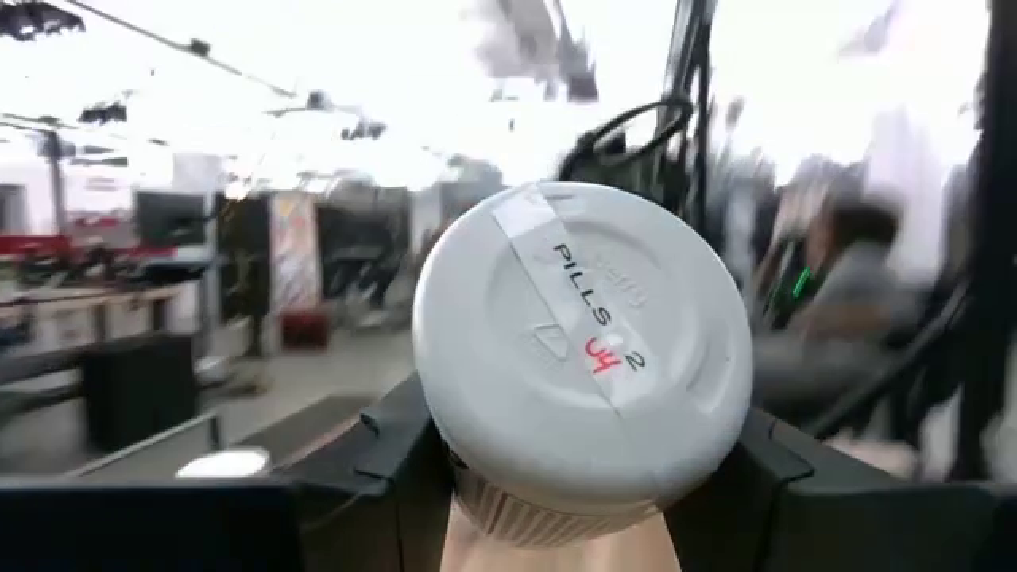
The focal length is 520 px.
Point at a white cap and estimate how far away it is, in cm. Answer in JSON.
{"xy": [583, 342], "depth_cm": 7.2}
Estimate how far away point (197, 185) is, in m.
4.016
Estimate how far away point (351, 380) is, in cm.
395.0
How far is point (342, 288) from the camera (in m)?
4.654
